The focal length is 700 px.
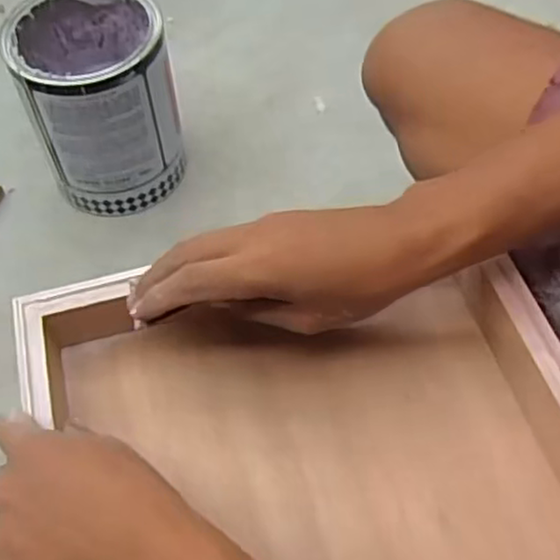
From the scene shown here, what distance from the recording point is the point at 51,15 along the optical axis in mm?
759

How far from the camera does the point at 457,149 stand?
0.51 meters

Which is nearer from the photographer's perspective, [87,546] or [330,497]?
[87,546]

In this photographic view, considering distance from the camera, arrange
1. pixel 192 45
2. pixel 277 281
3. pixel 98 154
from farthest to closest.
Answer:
1. pixel 192 45
2. pixel 98 154
3. pixel 277 281

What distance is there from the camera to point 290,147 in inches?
34.37

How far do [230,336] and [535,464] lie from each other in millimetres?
209

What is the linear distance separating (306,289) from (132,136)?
41.0 centimetres

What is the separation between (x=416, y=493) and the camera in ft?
1.43

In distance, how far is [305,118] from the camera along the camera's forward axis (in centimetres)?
90.6

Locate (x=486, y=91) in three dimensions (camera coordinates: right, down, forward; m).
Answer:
(0.143, -0.131, 0.491)

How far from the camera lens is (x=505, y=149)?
0.40 meters

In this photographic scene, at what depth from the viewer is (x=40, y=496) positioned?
0.34 meters

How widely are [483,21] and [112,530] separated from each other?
42.6cm

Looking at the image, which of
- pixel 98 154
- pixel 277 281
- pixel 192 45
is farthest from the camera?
pixel 192 45

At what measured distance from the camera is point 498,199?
385 mm

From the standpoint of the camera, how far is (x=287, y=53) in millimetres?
965

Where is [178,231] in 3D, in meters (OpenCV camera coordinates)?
(-0.119, -0.057, 0.811)

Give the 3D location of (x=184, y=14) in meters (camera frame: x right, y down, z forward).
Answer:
(-0.142, -0.393, 1.023)

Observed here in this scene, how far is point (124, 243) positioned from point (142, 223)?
0.03m

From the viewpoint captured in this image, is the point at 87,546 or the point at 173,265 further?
the point at 173,265

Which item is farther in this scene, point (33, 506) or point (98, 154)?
point (98, 154)

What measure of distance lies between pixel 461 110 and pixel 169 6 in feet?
2.19

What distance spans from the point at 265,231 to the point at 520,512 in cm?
22.6
